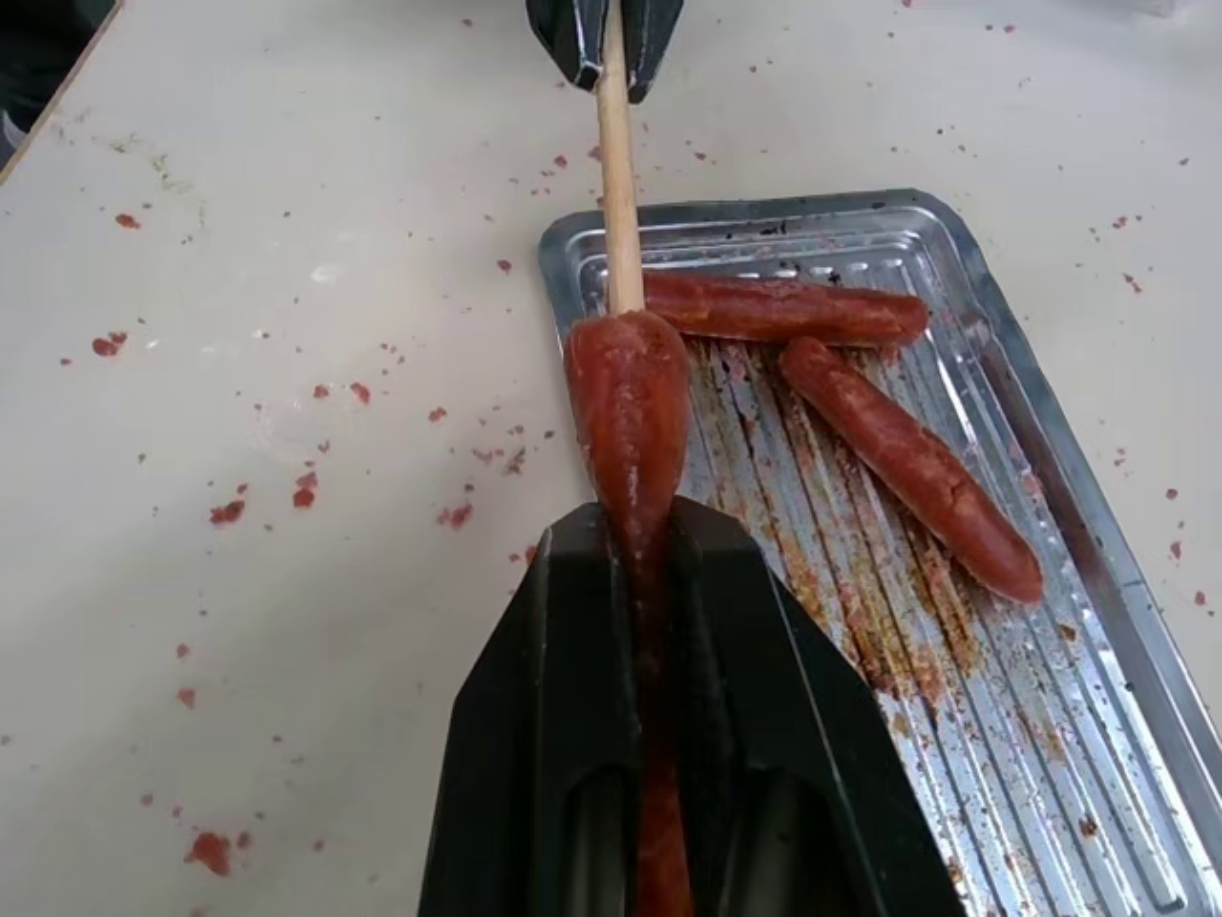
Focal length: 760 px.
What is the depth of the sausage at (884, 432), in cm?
19.8
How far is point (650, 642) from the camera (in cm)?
8.4
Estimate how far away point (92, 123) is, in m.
0.21
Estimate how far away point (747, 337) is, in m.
0.21
